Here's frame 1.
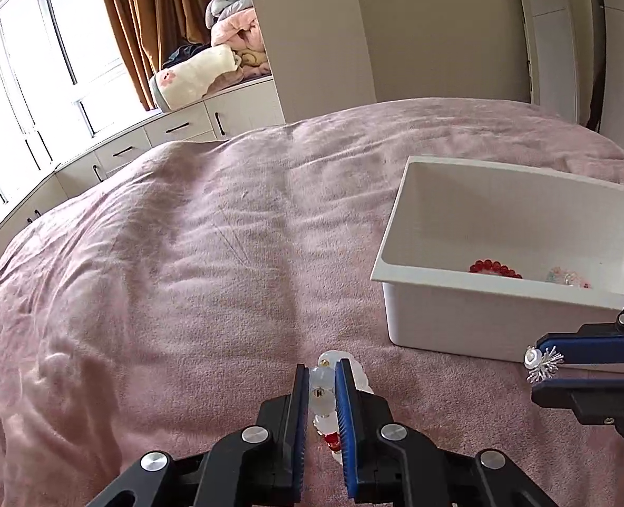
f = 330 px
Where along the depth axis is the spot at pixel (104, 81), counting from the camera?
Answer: ~1.710 metres
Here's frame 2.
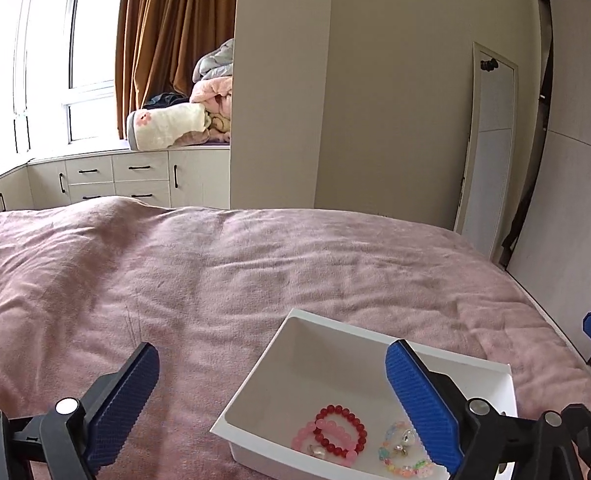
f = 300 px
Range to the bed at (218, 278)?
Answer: ~0.537 metres
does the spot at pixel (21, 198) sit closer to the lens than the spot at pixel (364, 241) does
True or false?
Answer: False
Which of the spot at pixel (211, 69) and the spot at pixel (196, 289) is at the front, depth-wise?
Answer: The spot at pixel (196, 289)
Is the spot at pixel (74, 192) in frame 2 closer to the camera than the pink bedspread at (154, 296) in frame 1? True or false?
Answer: False
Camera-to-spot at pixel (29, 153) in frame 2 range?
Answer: ~1.631 metres
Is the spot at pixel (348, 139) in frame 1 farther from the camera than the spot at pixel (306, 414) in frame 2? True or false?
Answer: True
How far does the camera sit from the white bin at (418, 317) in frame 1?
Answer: ~0.226 metres
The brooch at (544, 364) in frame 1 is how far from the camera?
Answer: ~0.111 metres
